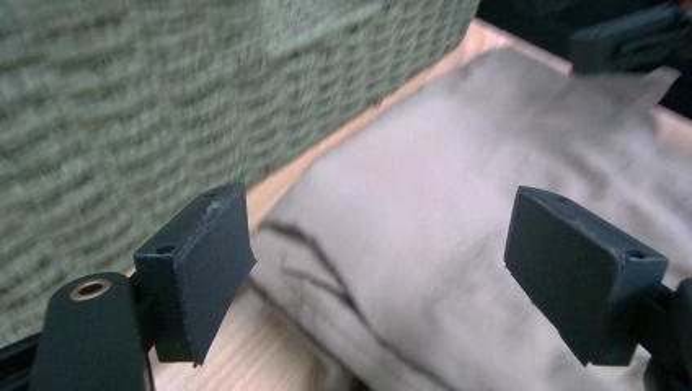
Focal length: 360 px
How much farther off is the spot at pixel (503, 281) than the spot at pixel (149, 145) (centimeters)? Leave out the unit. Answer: 3.3
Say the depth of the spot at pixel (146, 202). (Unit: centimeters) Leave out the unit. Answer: 14.5
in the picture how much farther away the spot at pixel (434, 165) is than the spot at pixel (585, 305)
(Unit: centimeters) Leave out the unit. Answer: 13.5
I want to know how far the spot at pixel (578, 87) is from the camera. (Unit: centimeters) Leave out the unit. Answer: 26.2
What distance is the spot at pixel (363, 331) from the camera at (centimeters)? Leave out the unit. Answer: 14.8
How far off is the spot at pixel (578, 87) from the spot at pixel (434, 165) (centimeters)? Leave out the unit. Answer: 14.6
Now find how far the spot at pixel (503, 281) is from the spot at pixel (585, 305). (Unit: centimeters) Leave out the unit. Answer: 9.6
